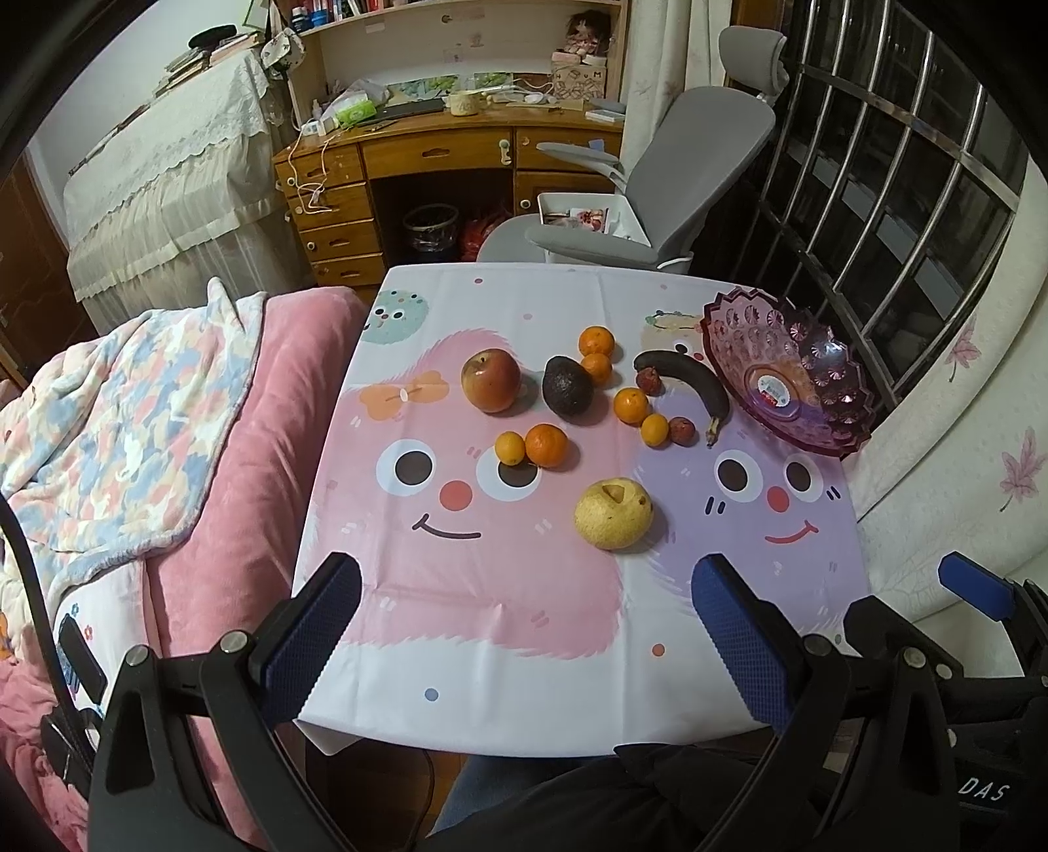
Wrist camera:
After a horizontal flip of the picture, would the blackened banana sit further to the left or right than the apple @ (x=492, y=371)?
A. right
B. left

B

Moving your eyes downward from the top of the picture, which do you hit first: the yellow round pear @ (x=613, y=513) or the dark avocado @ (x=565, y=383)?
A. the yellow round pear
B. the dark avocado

B

